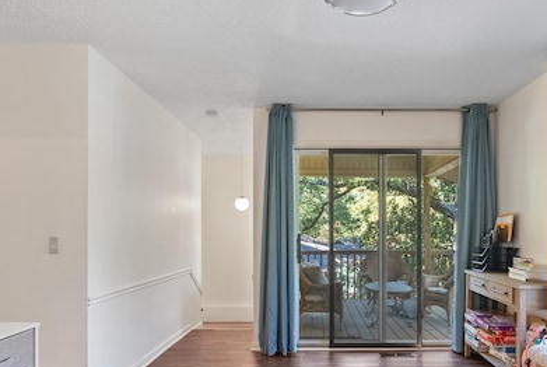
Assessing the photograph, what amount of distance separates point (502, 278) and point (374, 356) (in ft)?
5.03

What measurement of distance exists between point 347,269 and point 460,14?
277 cm

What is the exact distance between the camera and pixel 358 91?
3.93m

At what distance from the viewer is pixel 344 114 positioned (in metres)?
4.50

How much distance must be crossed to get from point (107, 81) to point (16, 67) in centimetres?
58

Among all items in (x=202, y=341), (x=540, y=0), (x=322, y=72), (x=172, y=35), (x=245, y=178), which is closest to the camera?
(x=540, y=0)

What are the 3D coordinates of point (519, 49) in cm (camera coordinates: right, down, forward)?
(185, -99, 296)

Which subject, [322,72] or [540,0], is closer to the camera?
[540,0]

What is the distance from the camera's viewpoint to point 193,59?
130 inches

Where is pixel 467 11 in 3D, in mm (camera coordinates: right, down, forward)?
(1193, -1034, 2467)

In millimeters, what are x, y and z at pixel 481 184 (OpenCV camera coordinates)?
(2211, 11, 4071)

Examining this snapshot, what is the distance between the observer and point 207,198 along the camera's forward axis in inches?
253

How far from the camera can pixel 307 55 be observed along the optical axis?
3173 mm

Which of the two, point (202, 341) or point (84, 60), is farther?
point (202, 341)

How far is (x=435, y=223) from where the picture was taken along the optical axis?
4.34 metres

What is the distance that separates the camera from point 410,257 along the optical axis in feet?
14.1

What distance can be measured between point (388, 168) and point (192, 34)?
2547 mm

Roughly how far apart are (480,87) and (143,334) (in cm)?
396

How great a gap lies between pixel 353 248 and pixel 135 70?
9.00 feet

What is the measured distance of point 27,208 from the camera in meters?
3.02

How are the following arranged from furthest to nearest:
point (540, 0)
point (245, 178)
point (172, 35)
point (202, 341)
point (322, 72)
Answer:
point (245, 178) → point (202, 341) → point (322, 72) → point (172, 35) → point (540, 0)

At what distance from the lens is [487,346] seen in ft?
10.7

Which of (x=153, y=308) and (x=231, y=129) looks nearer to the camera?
(x=153, y=308)
